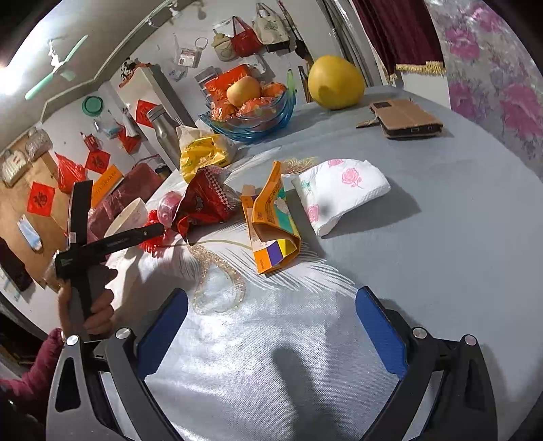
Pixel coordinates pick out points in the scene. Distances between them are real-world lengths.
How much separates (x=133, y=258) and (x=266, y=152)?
0.32 m

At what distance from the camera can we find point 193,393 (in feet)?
0.37

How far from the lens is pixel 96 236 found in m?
1.13

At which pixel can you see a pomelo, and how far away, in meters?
[336,83], 0.336 meters

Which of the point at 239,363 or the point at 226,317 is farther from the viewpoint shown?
the point at 226,317

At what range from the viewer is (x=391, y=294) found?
111 mm

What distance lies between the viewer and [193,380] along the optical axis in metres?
0.12

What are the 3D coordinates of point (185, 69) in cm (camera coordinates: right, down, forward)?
(-102.9, -189.3, 174.4)

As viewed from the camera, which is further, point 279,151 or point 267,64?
point 267,64

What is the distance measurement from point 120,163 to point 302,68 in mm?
2614

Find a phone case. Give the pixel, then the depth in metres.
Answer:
(404, 119), 0.217 metres

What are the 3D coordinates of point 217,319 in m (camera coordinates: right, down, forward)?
(-0.045, 0.072, 0.156)

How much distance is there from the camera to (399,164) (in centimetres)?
18.8

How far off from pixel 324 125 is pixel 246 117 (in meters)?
0.16

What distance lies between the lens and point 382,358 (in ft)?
0.24

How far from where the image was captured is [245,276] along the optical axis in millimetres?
176

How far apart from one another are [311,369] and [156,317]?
89 mm

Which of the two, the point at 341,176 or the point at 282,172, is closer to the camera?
the point at 341,176

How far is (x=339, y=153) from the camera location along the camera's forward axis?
253mm
